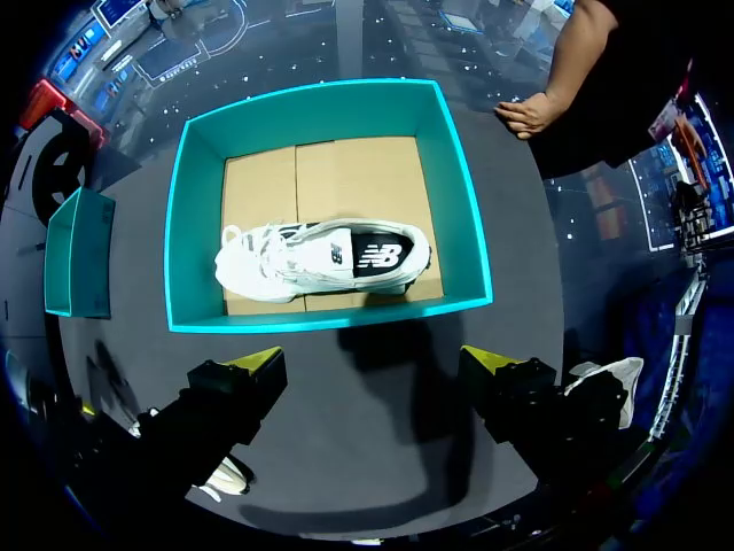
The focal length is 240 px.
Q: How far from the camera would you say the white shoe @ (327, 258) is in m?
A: about 0.257 m
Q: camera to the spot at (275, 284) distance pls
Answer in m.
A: about 0.277 m
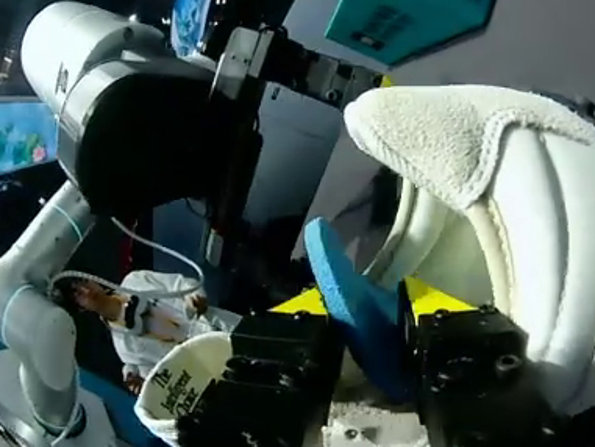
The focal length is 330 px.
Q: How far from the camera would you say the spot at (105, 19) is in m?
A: about 0.174 m
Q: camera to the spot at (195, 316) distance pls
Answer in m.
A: about 1.382 m
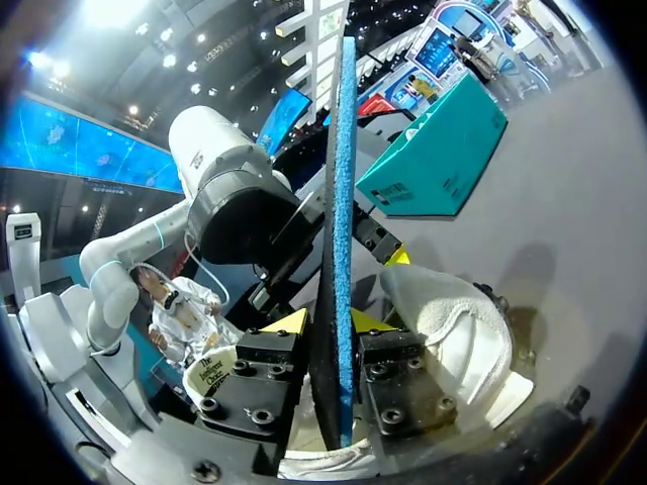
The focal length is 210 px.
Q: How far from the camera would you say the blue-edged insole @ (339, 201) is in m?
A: about 0.077 m
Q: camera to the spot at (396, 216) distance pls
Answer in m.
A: about 0.576 m
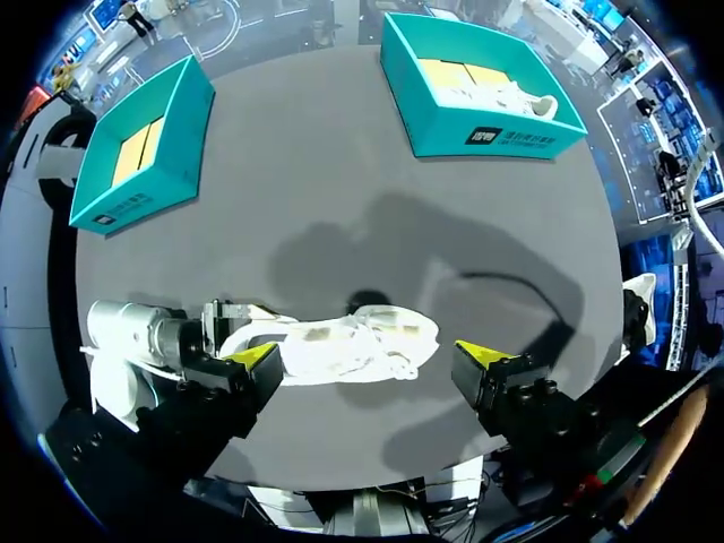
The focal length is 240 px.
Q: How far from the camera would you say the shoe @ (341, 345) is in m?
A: about 0.266 m
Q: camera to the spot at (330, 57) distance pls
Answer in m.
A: about 0.409 m
